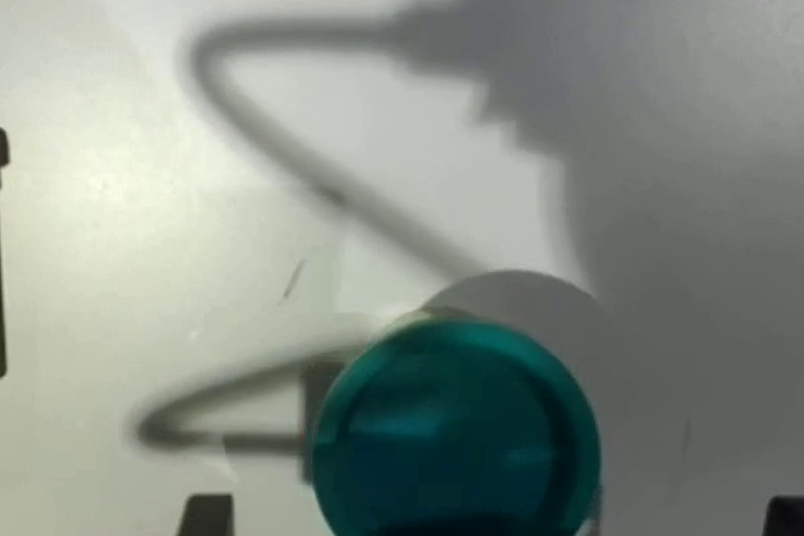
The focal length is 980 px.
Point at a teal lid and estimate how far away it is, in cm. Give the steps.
Pixel: (456, 453)
Endpoints: (311, 456), (599, 456)
Apparent size = 599 - 311 = 288 px
Actual size ≈ 5.1 cm
Distance from the camera = focal length · actual size / apparent size = 980 · 5.1 / 288 = 17.4 cm
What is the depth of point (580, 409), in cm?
17.3
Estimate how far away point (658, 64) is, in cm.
20.4
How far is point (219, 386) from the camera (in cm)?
23.0
